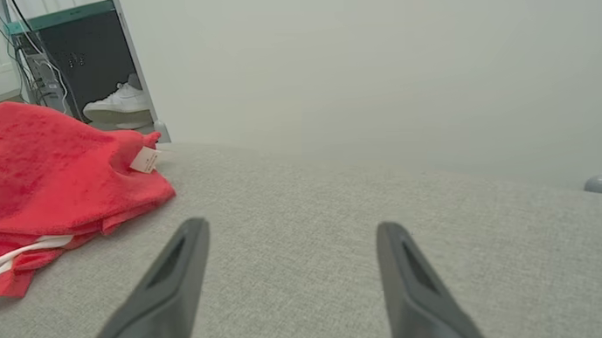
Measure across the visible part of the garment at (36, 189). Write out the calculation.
Actual size ≈ 13.2 cm
Endpoints: (7, 102), (59, 254)
Apparent size = √((59 - 7)² + (254 - 102)²) = 161 px
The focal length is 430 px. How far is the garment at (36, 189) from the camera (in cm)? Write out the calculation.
Distance = focal length × actual size / apparent size = 430 × 13.2 / 161 = 35.3 cm
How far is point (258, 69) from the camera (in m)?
0.812
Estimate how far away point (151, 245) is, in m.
0.342
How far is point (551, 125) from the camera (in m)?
0.555
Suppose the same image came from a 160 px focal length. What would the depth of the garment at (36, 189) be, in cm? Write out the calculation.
Distance = focal length × actual size / apparent size = 160 × 13.2 / 161 = 13.1 cm
